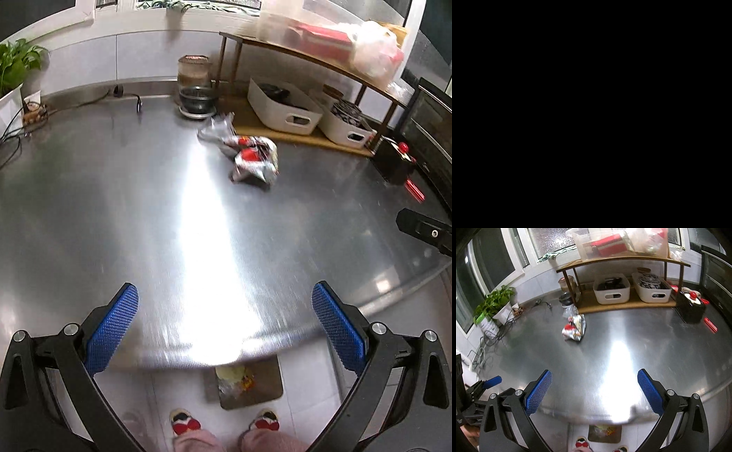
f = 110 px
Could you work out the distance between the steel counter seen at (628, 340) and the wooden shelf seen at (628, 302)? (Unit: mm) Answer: 187 mm
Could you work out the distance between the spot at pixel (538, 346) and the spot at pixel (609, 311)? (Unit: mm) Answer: 286 mm
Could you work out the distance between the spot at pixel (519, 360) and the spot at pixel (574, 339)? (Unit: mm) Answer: 232 mm
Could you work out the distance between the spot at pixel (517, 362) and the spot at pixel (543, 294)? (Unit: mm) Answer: 458 mm
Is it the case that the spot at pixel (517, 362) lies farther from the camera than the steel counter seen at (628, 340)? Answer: yes
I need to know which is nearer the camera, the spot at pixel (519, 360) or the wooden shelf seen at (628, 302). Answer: the spot at pixel (519, 360)
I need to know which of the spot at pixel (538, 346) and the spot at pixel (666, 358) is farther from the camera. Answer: the spot at pixel (538, 346)
